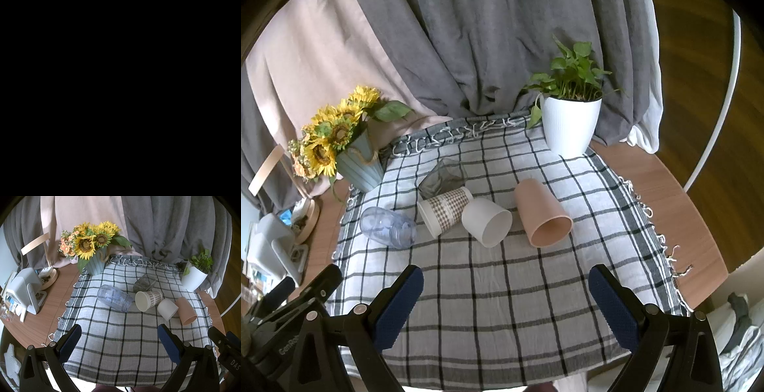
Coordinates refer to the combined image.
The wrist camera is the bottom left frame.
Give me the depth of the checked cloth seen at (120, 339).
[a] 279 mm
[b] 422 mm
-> [a]
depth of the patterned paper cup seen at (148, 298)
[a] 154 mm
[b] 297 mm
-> [b]
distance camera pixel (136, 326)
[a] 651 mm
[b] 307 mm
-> [b]
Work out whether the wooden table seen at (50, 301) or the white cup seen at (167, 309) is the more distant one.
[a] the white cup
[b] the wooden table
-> [b]
